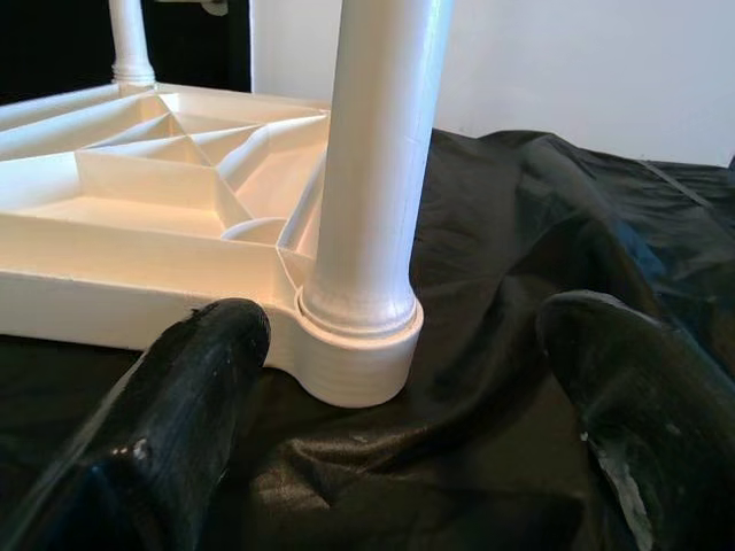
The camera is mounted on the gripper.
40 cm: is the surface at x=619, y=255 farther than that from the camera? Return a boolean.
false
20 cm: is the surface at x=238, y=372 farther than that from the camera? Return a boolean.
false
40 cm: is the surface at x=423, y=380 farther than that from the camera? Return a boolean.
false
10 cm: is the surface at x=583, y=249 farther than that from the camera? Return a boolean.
true
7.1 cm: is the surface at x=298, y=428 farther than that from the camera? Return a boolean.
true
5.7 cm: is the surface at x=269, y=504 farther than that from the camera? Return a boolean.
true
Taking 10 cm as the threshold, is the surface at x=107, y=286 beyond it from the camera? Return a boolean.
true
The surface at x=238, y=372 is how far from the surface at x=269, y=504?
7.1 cm
